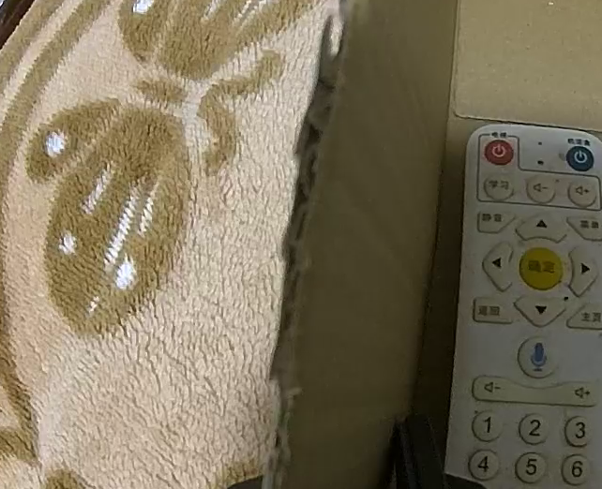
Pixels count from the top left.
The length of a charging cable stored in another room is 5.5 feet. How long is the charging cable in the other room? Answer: 5.5 feet
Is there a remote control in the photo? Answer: Yes, there is a remote control on the right side.
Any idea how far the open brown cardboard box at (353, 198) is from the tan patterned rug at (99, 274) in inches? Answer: 6.3 in
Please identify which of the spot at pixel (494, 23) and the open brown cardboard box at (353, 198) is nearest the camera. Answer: the open brown cardboard box at (353, 198)
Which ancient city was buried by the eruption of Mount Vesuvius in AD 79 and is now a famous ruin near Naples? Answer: The city was Pompeii.
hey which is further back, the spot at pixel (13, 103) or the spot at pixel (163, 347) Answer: the spot at pixel (13, 103)
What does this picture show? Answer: It shows a white remote control lying in a cardboard box beside a fuzzy tan fabric with a brown pattern.
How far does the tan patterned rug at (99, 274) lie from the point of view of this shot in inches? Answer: 8.2 in
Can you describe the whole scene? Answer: On the left is a soft, tan fabric with a darker brown pattern and some white marks. A rough-edged cardboard wall separates it from the right side, where a pale remote with many buttons lies on brown cardboard.
